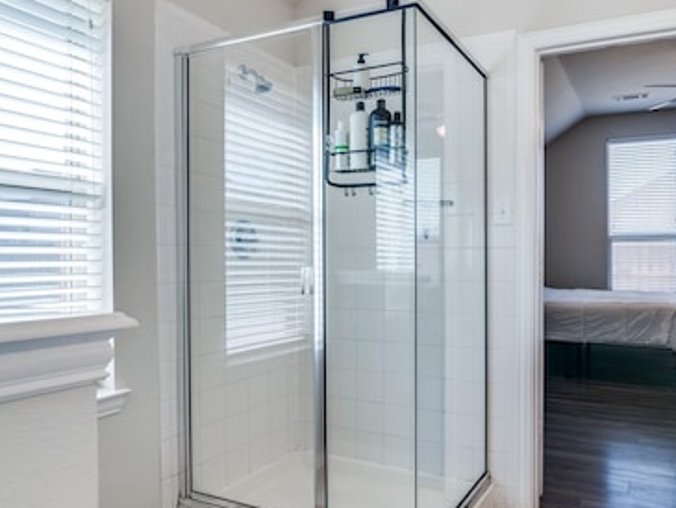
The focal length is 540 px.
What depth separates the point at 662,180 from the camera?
19.6ft

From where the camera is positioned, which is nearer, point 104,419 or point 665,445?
point 104,419

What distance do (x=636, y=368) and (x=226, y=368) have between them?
412 centimetres

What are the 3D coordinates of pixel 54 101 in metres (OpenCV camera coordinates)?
(-0.91, -0.50, 1.89)

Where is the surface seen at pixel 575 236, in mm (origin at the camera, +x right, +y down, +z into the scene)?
(2986, -220, 6523)

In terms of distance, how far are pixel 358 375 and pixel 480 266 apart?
0.75 meters

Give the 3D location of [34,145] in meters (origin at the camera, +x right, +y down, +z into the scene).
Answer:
(-0.94, -0.34, 1.83)

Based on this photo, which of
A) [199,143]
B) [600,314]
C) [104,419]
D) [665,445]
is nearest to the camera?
[104,419]

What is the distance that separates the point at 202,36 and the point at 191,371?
1424 millimetres

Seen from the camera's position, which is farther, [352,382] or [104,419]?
[352,382]

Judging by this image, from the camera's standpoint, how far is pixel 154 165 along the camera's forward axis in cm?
221

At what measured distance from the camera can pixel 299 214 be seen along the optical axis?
270 centimetres

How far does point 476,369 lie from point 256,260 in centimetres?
115

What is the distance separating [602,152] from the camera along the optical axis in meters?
6.33

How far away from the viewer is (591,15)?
2180 mm

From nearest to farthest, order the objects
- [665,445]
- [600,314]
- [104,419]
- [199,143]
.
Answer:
[104,419]
[199,143]
[665,445]
[600,314]

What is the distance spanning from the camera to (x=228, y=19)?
255cm

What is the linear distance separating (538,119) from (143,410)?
203 cm

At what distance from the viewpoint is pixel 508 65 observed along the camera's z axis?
2369 millimetres

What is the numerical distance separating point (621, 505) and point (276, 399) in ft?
5.56

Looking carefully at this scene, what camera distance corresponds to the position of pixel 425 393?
7.59ft

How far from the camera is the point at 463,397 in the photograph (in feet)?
7.87

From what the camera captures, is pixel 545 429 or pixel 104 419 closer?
pixel 104 419
